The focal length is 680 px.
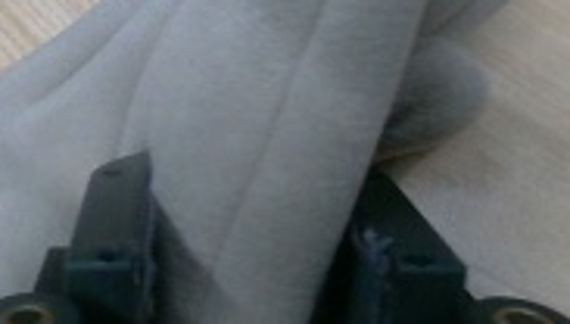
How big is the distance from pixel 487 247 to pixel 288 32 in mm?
61

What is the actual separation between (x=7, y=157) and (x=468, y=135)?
8.5 cm

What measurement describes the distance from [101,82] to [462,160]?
0.07 meters

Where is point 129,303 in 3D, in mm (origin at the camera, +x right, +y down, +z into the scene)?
(-16, 15, 70)

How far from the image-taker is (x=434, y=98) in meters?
0.12

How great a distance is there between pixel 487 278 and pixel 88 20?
0.09 meters

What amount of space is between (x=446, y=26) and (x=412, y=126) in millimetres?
22

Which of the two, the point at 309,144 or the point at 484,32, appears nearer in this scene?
the point at 309,144

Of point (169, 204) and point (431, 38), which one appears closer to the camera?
point (169, 204)

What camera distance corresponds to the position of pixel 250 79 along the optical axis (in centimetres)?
8.7

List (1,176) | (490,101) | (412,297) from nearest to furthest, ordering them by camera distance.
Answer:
(412,297)
(1,176)
(490,101)

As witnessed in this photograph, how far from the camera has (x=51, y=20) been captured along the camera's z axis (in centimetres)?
15.2

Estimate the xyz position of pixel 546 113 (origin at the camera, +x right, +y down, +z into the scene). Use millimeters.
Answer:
(49, -9, 139)

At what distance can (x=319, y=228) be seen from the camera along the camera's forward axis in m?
0.08

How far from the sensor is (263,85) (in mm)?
86

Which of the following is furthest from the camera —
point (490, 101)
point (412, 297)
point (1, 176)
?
point (490, 101)

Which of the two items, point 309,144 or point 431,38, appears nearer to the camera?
point 309,144

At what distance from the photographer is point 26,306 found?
0.07 m

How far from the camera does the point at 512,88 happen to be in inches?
5.57

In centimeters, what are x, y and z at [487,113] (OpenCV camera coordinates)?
(3.8, -0.9, 13.7)

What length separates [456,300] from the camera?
75 mm

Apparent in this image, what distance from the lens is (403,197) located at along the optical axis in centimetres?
9.1
